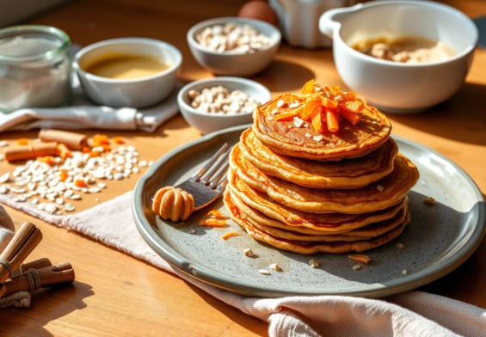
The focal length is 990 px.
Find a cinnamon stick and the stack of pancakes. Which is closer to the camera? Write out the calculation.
Cinnamon stick: pixel (31, 151), depth ≈ 86.3 cm
Stack of pancakes: pixel (319, 183), depth ≈ 67.9 cm
Comparison: 67.9 < 86.3
Answer: stack of pancakes
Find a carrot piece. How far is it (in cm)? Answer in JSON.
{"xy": [212, 223], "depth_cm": 74.1}
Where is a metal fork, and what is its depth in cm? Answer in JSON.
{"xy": [209, 179], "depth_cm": 79.0}
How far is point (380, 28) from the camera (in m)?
0.99
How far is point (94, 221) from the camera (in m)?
0.76
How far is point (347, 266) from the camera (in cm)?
69.4
